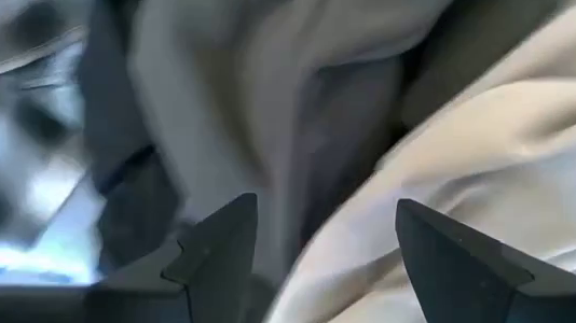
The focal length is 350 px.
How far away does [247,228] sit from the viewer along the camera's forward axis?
9.0cm

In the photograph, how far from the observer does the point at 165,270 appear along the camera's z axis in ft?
0.201

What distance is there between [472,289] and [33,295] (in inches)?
2.80

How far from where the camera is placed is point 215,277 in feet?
0.227

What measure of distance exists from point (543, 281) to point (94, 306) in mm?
66

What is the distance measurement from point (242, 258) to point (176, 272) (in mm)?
28

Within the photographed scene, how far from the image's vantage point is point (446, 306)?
0.079 m

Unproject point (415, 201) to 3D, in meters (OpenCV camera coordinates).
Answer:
(0.037, 0.012, 0.100)

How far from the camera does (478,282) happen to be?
66 mm

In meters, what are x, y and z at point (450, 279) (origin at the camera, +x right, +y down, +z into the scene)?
(0.036, 0.026, 0.077)

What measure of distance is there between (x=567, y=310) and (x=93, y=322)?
60 mm

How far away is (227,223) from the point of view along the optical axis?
3.22 inches

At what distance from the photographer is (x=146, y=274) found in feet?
0.197

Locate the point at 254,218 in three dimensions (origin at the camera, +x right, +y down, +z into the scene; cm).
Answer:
(-0.9, 1.5, 9.6)

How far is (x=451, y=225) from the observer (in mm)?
81

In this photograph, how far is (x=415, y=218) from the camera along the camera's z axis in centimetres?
9.2

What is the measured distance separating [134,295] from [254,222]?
2.14 inches
